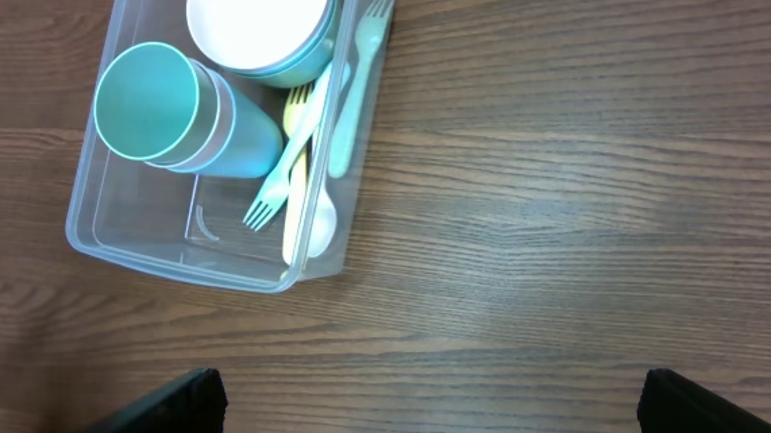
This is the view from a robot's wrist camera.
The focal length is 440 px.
1. how far forward must the claw go to be level with the teal cup located at (154,99)
(in cm) Roughly is fine.
24 cm
2. Before grasping the teal cup located at (154,99), what lateral and vertical alignment move is needed, in cm? Roughly is fine.
19 cm left and 3 cm up
3. How far to the side of the end effector does the container located at (154,217) lie, in cm? Roughly is fine.
23 cm left
4. distance from camera to the container located at (154,217), in cm? Roughly is fine.
36 cm
